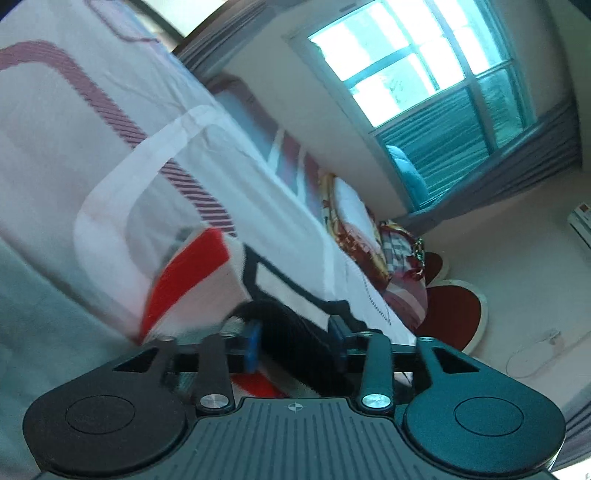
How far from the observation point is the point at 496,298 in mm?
1628

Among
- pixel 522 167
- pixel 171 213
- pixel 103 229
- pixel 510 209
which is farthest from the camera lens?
pixel 510 209

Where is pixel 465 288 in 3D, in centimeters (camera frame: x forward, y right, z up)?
(181.8, 128.3, -25.2)

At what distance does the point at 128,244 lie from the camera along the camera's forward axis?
0.114m

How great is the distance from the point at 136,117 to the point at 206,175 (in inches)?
2.72

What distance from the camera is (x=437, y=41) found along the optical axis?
1.216 metres

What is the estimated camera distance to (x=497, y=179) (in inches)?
66.42

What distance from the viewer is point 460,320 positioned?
1.705 m

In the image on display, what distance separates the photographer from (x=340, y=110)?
1.568 meters

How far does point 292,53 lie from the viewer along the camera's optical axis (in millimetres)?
1288

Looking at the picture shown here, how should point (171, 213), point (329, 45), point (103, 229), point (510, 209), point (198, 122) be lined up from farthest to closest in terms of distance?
1. point (510, 209)
2. point (329, 45)
3. point (198, 122)
4. point (171, 213)
5. point (103, 229)

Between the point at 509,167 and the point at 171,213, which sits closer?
the point at 171,213

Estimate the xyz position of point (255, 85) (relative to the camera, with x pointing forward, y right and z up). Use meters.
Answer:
(1.400, -0.250, 1.017)

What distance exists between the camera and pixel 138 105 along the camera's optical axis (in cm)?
14.7

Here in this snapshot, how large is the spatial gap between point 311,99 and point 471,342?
6.316 ft

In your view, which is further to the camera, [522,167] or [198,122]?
[522,167]

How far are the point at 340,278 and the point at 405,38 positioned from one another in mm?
1809

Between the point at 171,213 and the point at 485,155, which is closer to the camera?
the point at 171,213

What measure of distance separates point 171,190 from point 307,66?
1.628m

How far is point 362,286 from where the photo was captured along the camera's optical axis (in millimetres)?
396

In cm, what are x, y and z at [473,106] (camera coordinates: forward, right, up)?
(152.6, 132.1, 112.9)

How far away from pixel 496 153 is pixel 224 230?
2309 millimetres

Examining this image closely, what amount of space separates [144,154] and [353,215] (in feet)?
4.236
